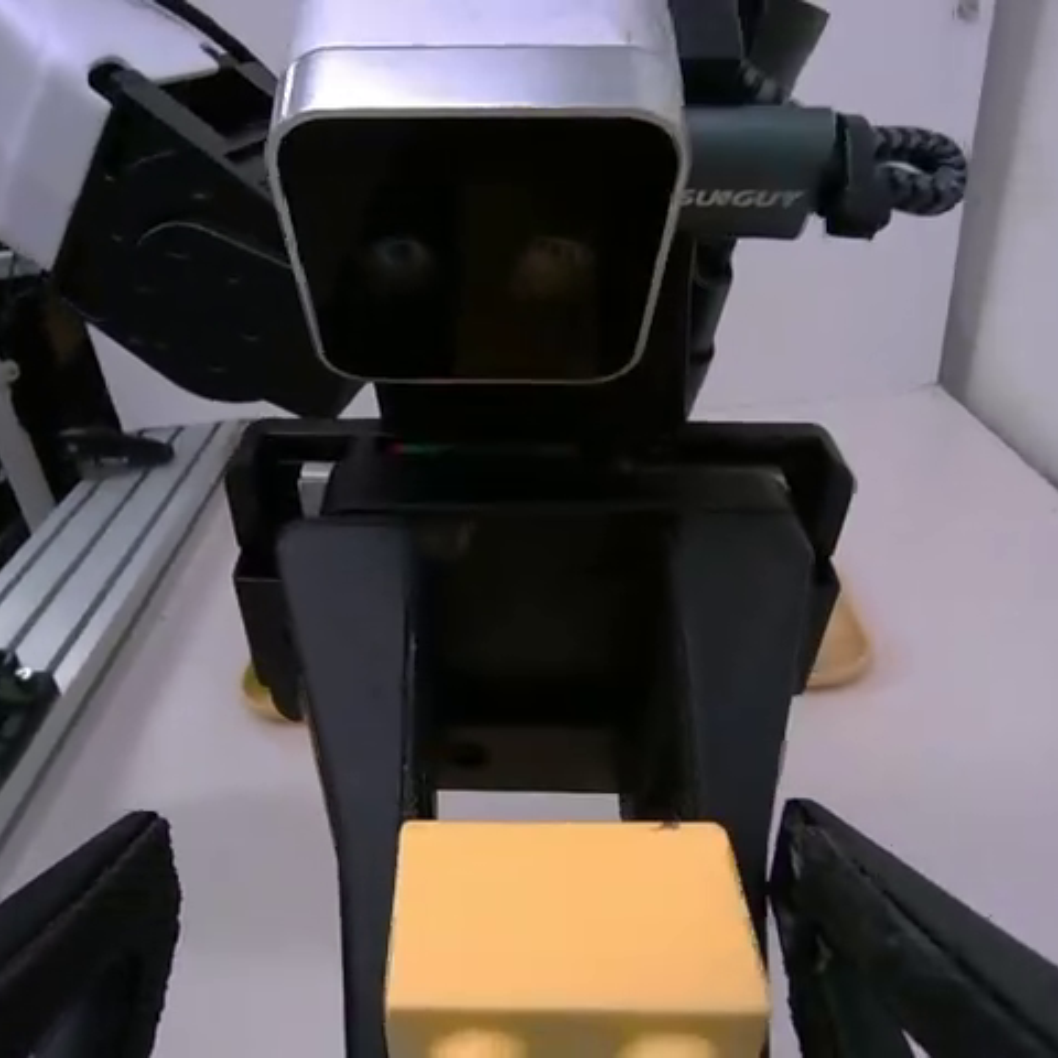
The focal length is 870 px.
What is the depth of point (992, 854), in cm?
38.4
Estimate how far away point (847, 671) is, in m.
0.48
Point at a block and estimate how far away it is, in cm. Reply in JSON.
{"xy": [576, 937], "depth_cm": 7.5}
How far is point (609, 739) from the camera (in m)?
0.15
